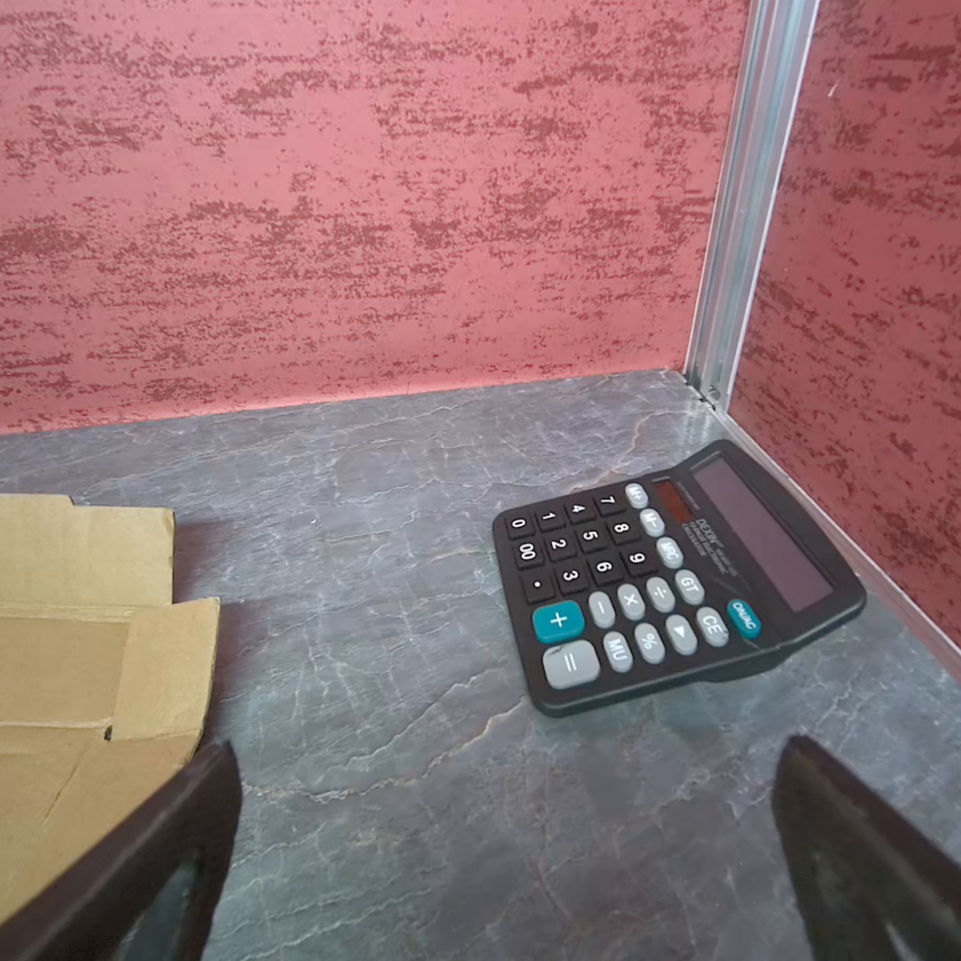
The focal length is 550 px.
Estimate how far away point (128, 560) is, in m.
0.27
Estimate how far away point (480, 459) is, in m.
0.38
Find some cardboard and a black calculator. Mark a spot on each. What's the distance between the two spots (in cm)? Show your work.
Cardboard: at (19, 627), depth ≈ 27.2 cm
Black calculator: at (674, 577), depth ≈ 25.6 cm
Gap across the image ≈ 32.2 cm
Depth gap = 27.2 - 25.6 = 1.6 cm
Distance = √(gap across the image² + depth gap²) = √(32.2² + 1.6²) = 32.2 cm
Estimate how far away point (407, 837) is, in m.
0.20
